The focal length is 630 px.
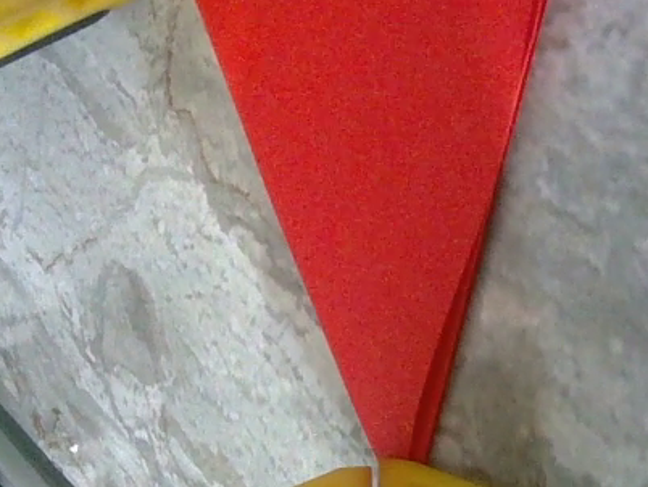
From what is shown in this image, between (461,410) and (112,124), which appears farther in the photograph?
(112,124)

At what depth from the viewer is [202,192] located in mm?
117

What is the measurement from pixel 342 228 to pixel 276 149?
0.017 m

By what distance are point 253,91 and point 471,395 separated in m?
0.056

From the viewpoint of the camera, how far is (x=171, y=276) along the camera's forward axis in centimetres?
13.1

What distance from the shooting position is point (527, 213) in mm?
70

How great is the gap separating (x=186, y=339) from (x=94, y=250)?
40 mm

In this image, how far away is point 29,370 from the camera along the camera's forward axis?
20.9cm

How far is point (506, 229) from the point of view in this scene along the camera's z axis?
0.239 feet

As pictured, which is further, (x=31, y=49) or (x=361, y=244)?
(x=31, y=49)

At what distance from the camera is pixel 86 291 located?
0.536ft

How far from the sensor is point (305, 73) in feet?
0.295

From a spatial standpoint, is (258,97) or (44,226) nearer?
(258,97)

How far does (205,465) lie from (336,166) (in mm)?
80

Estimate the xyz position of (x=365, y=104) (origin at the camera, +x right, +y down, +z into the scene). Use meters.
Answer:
(0.005, -0.018, 0.083)

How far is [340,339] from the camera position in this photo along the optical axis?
0.314ft

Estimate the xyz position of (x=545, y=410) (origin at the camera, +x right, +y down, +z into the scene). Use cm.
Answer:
(2.7, 2.0, 7.3)
